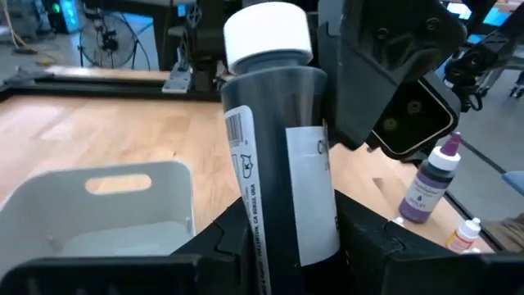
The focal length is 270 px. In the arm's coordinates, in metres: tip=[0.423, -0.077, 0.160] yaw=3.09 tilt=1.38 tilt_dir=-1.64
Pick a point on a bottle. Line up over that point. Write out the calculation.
Bottle: pixel (435, 174)
Going straight down, the gripper lands at: (288, 197)
Gap right in the image ≈ 0.185 m
Gap up in the image ≈ 0.152 m
Image right, in the arm's axes = (cos(yaw), sin(yaw)) = (cos(3.09), sin(3.09)) = (-0.999, 0.052)
Image up, in the arm's axes = (-sin(yaw), cos(yaw)) = (-0.052, -0.999)
Move = gap right × image right + gap up × image up = 0.185 × (-0.999, 0.052) + 0.152 × (-0.052, -0.999) = (-0.193, -0.142) m
Target = tip + move = (0.423, -0.077) + (-0.193, -0.142) = (0.230, -0.219) m
Length of the move = √((-0.193)² + (-0.142)²) = 0.240 m
Already lined up (within 0.02 m)? 0.240 ≥ 0.02, so no
